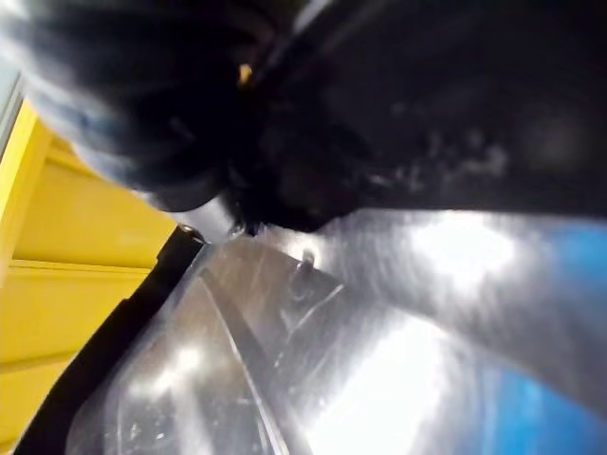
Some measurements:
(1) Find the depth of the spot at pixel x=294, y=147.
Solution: 8.6cm
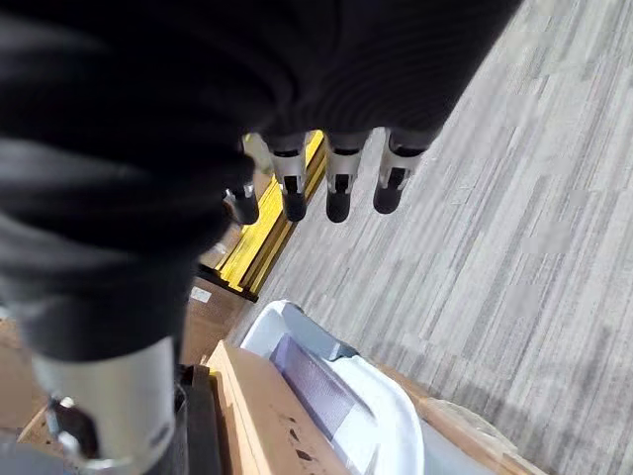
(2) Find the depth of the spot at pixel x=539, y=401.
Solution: 52.3cm
